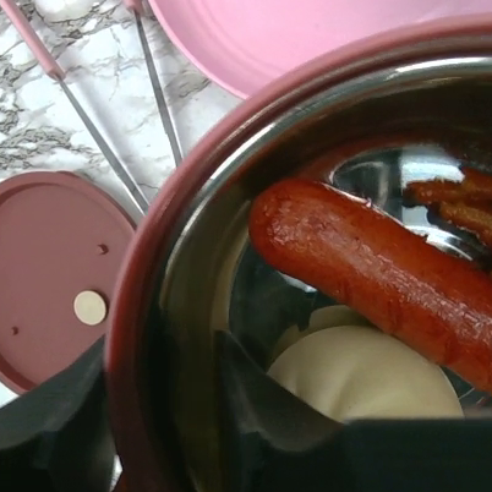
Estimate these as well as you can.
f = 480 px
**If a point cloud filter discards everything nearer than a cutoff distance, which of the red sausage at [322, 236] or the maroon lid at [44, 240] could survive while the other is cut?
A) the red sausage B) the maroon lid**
B) the maroon lid

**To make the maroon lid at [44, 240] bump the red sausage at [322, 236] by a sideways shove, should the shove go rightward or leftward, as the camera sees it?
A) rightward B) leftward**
A) rightward

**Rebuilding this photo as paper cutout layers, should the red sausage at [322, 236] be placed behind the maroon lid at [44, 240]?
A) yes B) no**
B) no

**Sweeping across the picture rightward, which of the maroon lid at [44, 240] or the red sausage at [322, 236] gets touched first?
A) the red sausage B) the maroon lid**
B) the maroon lid

